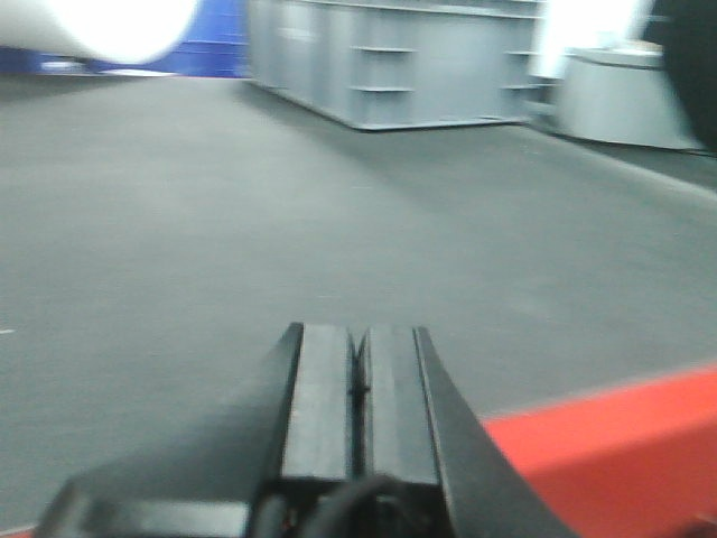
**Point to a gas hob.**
I don't see any gas hob in this image.

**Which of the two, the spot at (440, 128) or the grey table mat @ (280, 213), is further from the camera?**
The spot at (440, 128) is further.

